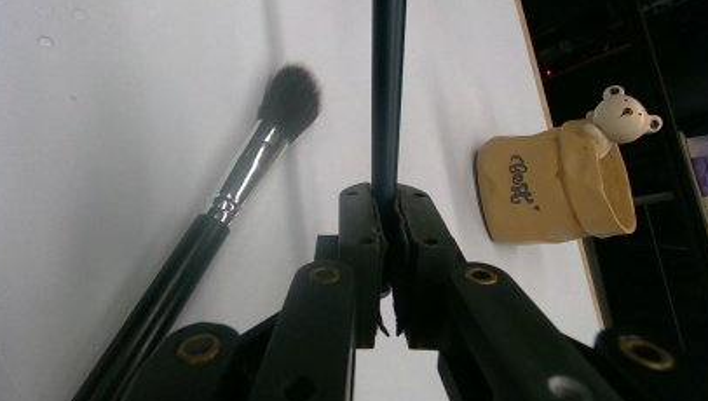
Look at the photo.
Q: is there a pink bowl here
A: No.
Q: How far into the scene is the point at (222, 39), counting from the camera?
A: The point at (222, 39) has a depth from the camera of 15.4 centimetres.
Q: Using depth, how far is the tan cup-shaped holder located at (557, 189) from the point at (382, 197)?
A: In the real scene, the tan cup-shaped holder located at (557, 189) and the point at (382, 197) are separated by 17.1 centimetres, point to point.
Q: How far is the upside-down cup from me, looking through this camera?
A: I don't see an upside-down cup.
